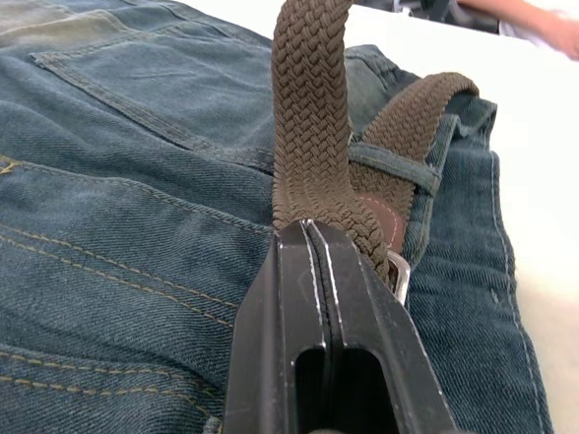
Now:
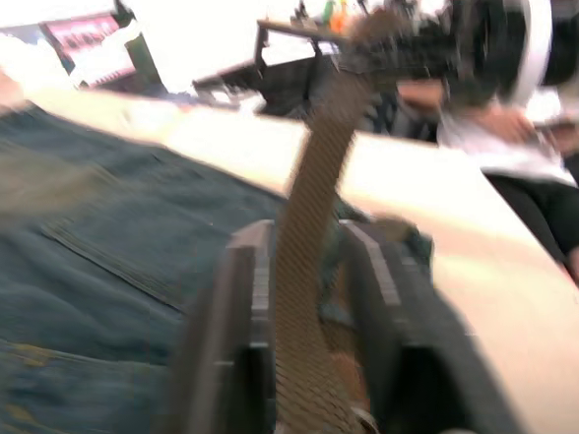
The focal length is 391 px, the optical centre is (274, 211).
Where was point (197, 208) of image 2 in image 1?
[215, 60]
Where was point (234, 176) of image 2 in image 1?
[261, 37]
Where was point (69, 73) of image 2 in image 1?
out of view
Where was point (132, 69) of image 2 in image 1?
out of view
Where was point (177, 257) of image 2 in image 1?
[186, 100]
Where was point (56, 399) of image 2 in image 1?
[22, 203]
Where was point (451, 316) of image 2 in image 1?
on the gripper
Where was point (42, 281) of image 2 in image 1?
[26, 101]
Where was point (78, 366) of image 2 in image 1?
[52, 177]
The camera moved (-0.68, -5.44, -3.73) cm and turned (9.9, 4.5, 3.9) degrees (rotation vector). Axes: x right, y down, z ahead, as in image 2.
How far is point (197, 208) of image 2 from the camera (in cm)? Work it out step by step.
In image 1: (215, 60)
Lens distortion: small
Corrected for the turn = (215, 60) rotated by (-9.9, -4.5, -3.9) degrees = (179, 137)
Parallax in y = 137 - 208 = -71 px
Pixels from centre = 137 - 211 = -74 px
Depth = (focal length * move down - pixels from centre * move ahead) / parallax = (391 * (-5.44) - (-74) * (-3.73)) / (-71) = (-2127.04 - 276.02) / (-71) = -2403.06 / (-71) = 33.8 cm
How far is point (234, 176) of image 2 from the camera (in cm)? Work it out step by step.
In image 1: (261, 37)
Lens distortion: small
Corrected for the turn = (261, 37) rotated by (-9.9, -4.5, -3.9) degrees = (223, 114)
Parallax in y = 114 - 176 = -62 px
Pixels from centre = 114 - 211 = -97 px
Depth = (focal length * move down - pixels from centre * move ahead) / parallax = (391 * (-5.44) - (-97) * (-3.73)) / (-62) = (-2127.04 - 361.81) / (-62) = -2488.85 / (-62) = 40.1 cm
